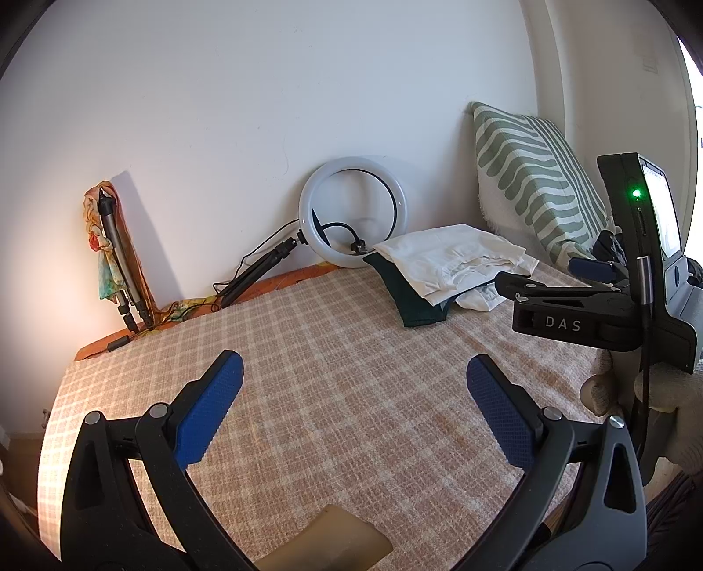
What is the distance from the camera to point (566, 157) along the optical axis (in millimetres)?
740

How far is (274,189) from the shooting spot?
0.540m

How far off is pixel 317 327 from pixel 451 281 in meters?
0.229

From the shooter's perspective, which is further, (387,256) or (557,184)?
(557,184)

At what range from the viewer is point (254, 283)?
0.579m

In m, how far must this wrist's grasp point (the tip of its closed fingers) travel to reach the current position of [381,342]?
0.255

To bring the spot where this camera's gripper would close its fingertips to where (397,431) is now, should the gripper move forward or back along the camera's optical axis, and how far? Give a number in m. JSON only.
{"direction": "forward", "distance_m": 0.117}

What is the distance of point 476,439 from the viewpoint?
0.721 feet

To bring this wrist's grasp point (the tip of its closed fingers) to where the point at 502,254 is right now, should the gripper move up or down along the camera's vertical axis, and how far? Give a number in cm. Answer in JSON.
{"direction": "up", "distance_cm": 8.3}

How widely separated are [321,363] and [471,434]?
213 mm

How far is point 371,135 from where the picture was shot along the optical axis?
0.583m

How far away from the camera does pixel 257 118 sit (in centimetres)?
45.7

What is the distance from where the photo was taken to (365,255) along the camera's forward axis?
0.583 metres

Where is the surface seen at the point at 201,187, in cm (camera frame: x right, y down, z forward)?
(-30.7, -18.5, 46.5)

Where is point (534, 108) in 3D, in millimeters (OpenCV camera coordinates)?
(781, -731, 793)

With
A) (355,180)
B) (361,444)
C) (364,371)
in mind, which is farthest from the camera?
(355,180)

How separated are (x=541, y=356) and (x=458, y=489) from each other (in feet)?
0.741

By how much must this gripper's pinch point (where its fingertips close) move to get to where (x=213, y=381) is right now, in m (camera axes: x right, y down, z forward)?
(-0.047, 0.000, -0.052)

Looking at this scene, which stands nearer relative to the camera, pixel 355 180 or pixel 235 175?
pixel 235 175

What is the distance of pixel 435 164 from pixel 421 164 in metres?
0.054

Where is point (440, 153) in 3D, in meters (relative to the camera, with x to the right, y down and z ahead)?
(0.248, -0.355, 0.688)

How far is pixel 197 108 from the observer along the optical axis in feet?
1.277

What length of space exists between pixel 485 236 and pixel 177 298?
0.714m

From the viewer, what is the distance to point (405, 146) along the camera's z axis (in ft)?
2.081

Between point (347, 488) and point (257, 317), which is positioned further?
point (257, 317)

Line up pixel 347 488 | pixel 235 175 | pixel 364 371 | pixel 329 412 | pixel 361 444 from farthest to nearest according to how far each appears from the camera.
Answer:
1. pixel 235 175
2. pixel 364 371
3. pixel 329 412
4. pixel 361 444
5. pixel 347 488

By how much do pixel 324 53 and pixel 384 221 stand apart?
0.448m
